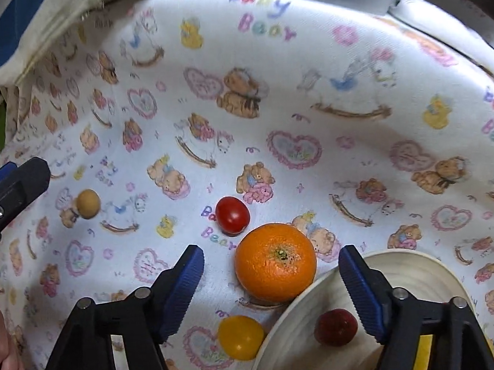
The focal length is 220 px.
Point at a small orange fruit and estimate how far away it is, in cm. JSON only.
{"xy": [274, 257], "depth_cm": 11.7}
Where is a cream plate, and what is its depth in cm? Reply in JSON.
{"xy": [290, 353], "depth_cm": 11.3}
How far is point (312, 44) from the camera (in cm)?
8.3
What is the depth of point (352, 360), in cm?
11.3
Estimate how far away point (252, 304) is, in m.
0.137
